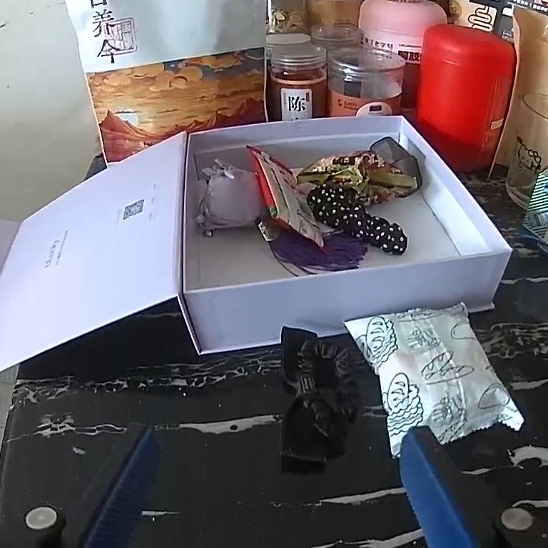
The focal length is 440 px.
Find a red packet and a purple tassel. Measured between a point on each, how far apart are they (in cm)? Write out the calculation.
Red packet: at (280, 193), depth ≈ 35.8 cm
Purple tassel: at (340, 254), depth ≈ 34.9 cm
Gap across the image ≈ 7.2 cm
Depth gap = 35.8 − 34.9 = 0.9 cm
Total distance = √(gap across the image² + depth gap²) = √(7.2² + 0.9²) = 7.3 cm
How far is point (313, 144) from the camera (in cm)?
43.6
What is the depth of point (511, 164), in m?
0.399
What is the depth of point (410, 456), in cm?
11.3
